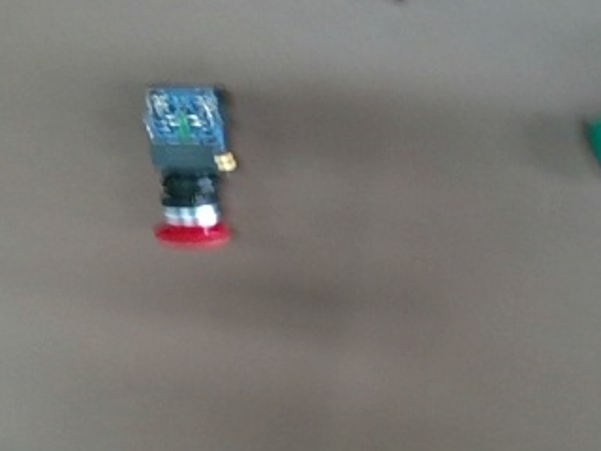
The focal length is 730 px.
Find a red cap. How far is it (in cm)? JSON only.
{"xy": [175, 235], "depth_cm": 36.5}
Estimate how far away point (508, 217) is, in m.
0.38
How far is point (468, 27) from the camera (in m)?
0.35
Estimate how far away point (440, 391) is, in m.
0.41
